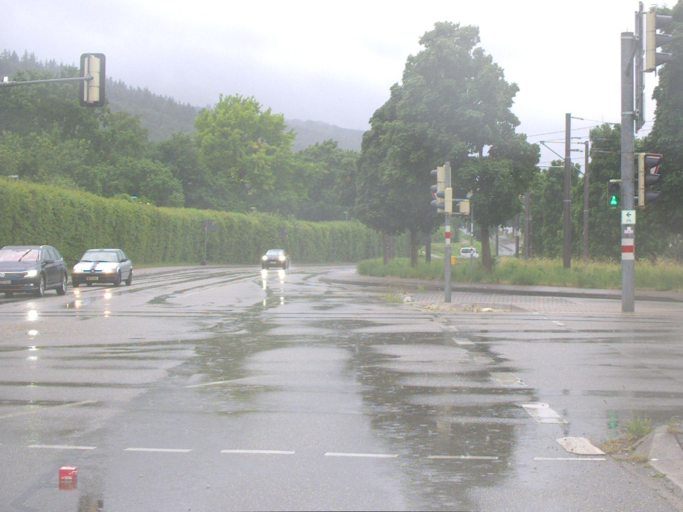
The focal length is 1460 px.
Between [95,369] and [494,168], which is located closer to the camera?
[95,369]

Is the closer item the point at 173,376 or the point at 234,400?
the point at 234,400

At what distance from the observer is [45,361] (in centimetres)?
1768

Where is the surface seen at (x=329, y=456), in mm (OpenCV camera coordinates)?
(-86, 1379, 10139)

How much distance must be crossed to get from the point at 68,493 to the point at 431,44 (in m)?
46.9

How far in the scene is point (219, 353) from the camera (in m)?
19.0

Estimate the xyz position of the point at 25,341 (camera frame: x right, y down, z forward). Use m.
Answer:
(-4.46, 1.21, 20.67)

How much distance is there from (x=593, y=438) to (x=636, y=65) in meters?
21.6

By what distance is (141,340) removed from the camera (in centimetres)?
2127

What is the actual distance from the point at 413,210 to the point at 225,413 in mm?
51409

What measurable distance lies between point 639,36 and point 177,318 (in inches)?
474

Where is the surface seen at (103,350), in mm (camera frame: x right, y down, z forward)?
(-3121, 1231, 19245)

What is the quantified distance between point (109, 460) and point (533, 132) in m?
46.7

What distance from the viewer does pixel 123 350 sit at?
19.4m

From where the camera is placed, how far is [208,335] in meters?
22.5

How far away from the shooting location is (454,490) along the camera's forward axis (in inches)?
344

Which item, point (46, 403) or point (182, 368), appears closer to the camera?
point (46, 403)

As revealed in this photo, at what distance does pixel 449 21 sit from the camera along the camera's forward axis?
54.4 m

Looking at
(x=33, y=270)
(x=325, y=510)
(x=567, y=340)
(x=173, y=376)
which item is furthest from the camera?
(x=33, y=270)

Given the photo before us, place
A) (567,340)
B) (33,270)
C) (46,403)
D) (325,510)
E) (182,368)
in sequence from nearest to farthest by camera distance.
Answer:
(325,510), (46,403), (182,368), (567,340), (33,270)

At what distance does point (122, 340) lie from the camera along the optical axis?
21148 millimetres

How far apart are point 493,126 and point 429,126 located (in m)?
2.32

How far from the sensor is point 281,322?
26.2 metres
